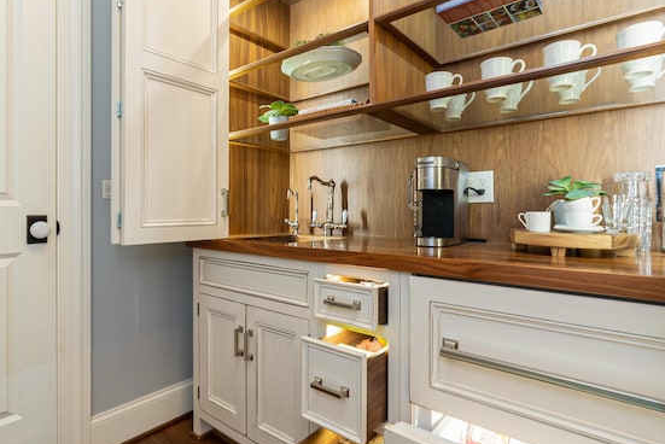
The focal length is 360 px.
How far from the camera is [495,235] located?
1.46 meters

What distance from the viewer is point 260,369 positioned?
54.1 inches

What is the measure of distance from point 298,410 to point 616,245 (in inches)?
42.1

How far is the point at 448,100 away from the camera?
4.31 ft

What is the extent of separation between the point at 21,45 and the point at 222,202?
0.92 m

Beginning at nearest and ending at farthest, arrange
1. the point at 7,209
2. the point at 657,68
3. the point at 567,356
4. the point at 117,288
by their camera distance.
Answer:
1. the point at 567,356
2. the point at 657,68
3. the point at 7,209
4. the point at 117,288

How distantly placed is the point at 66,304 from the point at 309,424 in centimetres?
110

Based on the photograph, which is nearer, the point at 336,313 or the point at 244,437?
the point at 336,313

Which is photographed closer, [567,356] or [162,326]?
[567,356]

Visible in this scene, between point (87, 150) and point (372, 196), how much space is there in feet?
4.16

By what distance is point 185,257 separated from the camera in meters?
1.88

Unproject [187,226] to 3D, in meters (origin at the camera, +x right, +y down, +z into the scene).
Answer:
(-0.59, 0.02, 1.47)

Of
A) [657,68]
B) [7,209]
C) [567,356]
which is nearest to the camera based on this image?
[567,356]

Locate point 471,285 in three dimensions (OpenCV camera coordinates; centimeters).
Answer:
(33, 15, 87)

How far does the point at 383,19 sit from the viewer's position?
1296mm

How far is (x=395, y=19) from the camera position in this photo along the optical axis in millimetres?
1309

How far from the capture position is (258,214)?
1.97 meters

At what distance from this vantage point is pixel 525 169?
4.57 feet

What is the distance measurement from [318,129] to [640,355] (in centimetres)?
145

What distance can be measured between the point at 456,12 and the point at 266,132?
0.95 meters

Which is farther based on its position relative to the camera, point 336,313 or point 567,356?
point 336,313

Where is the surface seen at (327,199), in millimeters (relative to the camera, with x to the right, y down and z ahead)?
(-28, -119, 1961)

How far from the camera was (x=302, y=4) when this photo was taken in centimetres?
216
